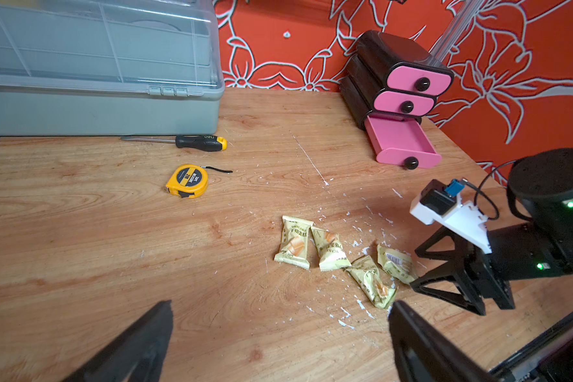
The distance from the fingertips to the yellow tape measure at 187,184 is 31.1 cm.
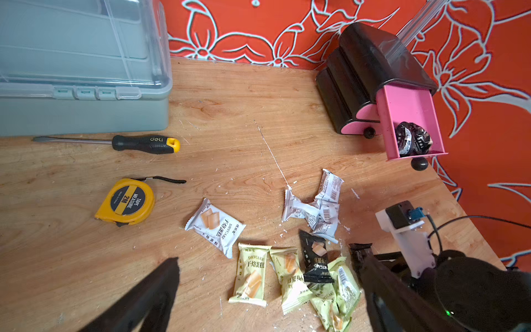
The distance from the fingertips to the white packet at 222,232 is 21.2 cm.
